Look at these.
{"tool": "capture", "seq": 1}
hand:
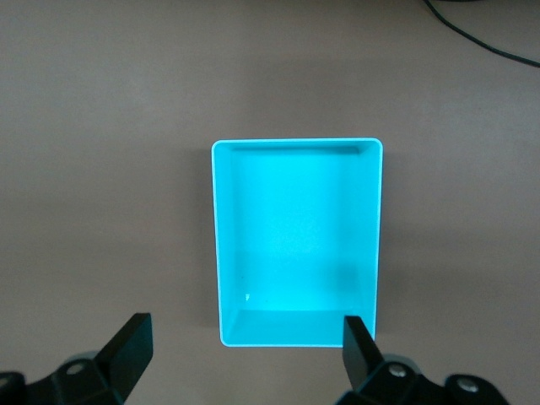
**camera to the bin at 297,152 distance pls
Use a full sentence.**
The camera is separated from the bin at 297,152 by 55.5 centimetres.

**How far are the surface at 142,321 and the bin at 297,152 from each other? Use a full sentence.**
distance from the surface at 142,321 to the bin at 297,152 is roughly 44.9 centimetres

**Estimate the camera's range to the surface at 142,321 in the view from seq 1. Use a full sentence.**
The camera is separated from the surface at 142,321 in the view from seq 1 by 13.9 centimetres.

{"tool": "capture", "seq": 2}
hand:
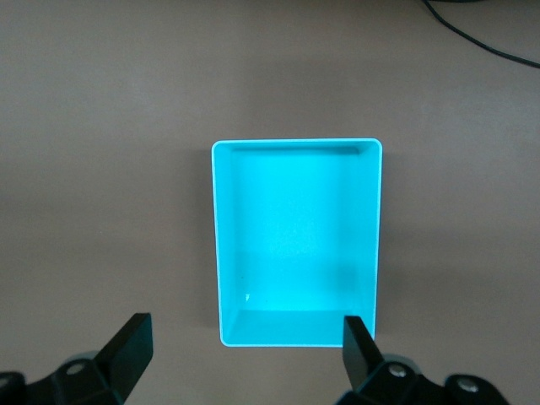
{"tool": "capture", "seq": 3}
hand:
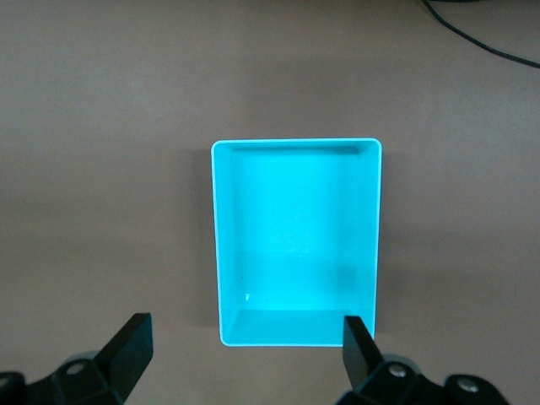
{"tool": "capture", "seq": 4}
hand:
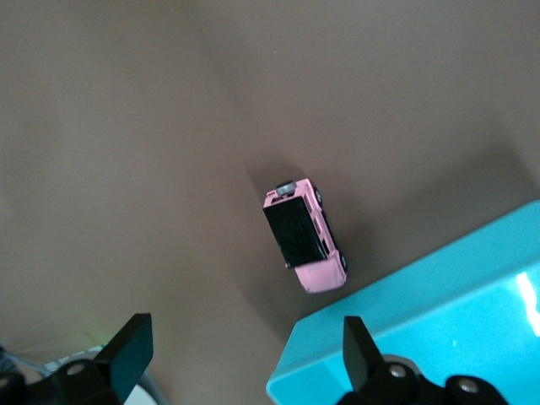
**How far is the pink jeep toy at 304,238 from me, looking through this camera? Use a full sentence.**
The pink jeep toy at 304,238 is at a depth of 32.5 centimetres.

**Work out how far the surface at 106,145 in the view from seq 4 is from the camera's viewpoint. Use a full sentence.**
The surface at 106,145 in the view from seq 4 lies at roughly 39.3 centimetres from the camera.

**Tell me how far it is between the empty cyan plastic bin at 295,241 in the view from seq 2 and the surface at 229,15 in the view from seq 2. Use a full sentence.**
The empty cyan plastic bin at 295,241 in the view from seq 2 and the surface at 229,15 in the view from seq 2 sit about 39.4 centimetres from each other.

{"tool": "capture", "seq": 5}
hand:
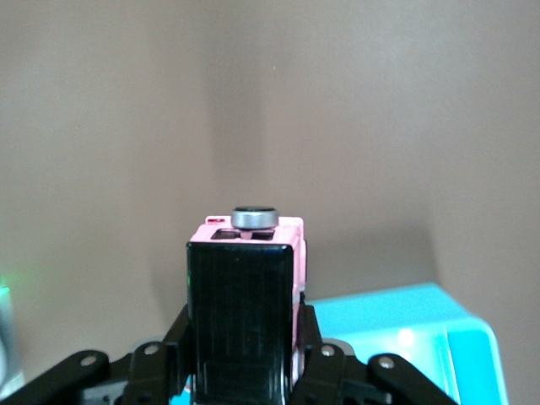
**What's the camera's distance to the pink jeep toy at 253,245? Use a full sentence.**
The scene depth at the pink jeep toy at 253,245 is 13.2 centimetres.

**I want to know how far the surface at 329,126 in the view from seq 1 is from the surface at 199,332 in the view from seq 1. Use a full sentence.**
The distance of the surface at 329,126 in the view from seq 1 from the surface at 199,332 in the view from seq 1 is about 44.7 centimetres.

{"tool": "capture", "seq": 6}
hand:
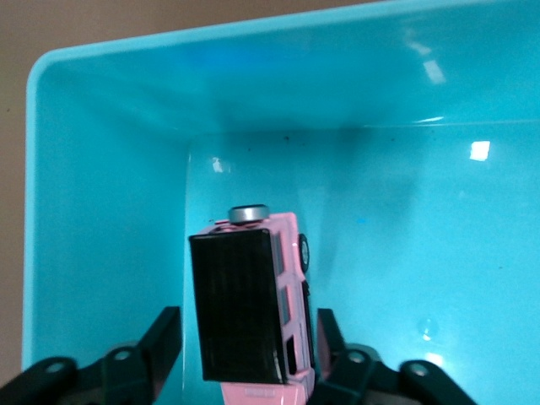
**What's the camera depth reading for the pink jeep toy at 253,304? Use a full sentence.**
The distance between the lens and the pink jeep toy at 253,304 is 14.1 centimetres.

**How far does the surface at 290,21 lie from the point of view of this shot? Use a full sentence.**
The surface at 290,21 lies at roughly 9.5 centimetres from the camera.

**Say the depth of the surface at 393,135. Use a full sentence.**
The surface at 393,135 sits 17.7 centimetres from the camera.

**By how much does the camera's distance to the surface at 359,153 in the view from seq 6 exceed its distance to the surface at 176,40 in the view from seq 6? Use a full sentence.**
Along the optical axis, the surface at 359,153 in the view from seq 6 is offset behind the surface at 176,40 in the view from seq 6 by 7.6 centimetres.

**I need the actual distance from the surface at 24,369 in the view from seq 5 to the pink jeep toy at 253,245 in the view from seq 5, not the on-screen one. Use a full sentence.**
The distance of the surface at 24,369 in the view from seq 5 from the pink jeep toy at 253,245 in the view from seq 5 is about 50.3 centimetres.

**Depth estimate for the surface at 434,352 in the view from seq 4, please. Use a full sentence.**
In camera coordinates, the surface at 434,352 in the view from seq 4 has a depth of 37.4 centimetres.

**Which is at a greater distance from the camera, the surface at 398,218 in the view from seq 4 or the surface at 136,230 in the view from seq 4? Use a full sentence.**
Measured from the camera, the farther of the surface at 398,218 in the view from seq 4 and the surface at 136,230 in the view from seq 4 is the surface at 136,230 in the view from seq 4.

